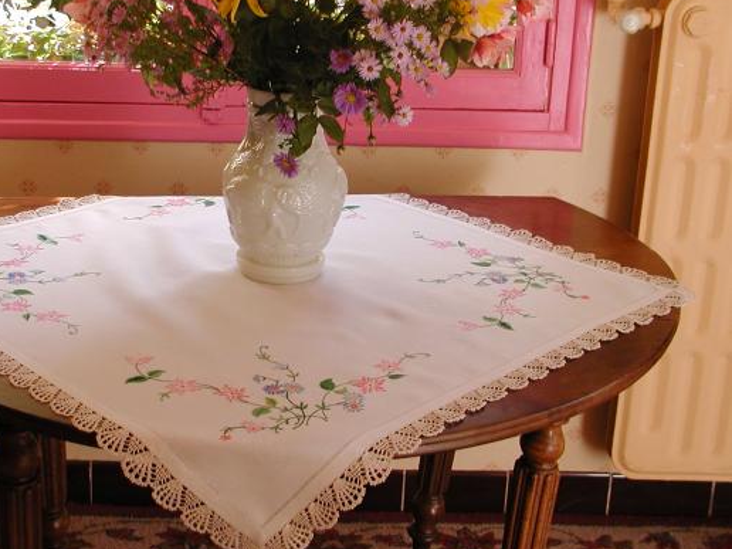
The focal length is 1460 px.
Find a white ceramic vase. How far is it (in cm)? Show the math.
Position in the image: (281, 202)
Edge pixels: (267, 92), (291, 283)
Apparent span = √((291 − 267)² + (283 − 92)²) = 193 px
True span ≈ 25.4 cm
Depth = focal length × true span ÷ apparent span = 1460 × 25.4 ÷ 193 = 192.1 cm
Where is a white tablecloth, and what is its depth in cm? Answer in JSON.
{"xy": [258, 349], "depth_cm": 176.8}
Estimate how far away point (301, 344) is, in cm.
178.4
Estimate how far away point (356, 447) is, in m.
1.576
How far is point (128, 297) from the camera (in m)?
1.926
